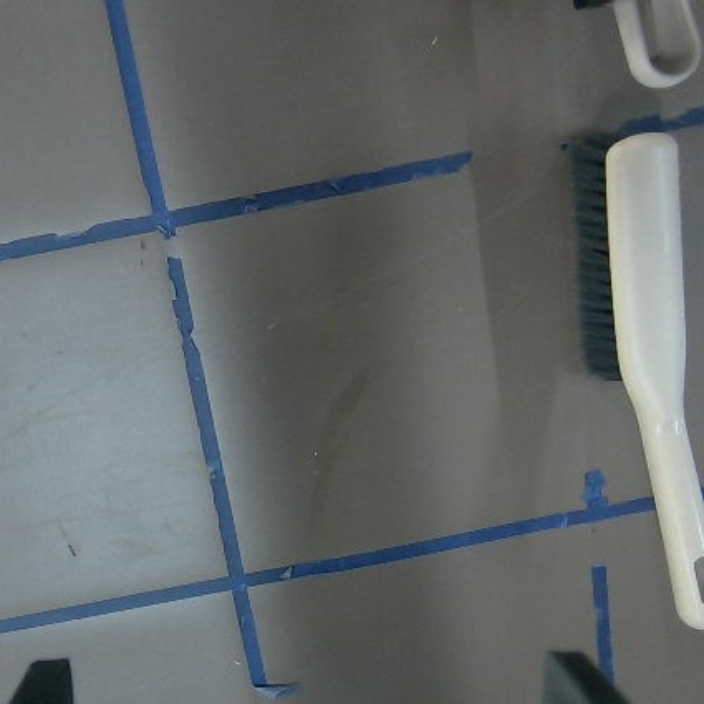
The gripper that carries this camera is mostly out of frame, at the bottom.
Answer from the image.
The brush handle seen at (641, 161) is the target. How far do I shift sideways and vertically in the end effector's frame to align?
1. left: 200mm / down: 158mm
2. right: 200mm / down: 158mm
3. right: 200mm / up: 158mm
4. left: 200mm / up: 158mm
3
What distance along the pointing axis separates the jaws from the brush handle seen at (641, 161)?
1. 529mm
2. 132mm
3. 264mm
3
